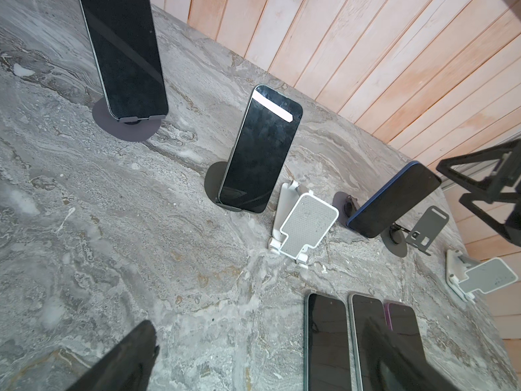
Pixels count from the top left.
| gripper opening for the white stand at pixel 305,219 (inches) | 3.3 |
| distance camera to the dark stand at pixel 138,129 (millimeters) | 325 |
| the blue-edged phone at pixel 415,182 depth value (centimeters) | 35.1 |
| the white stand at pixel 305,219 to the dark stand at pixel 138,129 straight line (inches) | 10.7 |
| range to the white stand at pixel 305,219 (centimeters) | 31.9 |
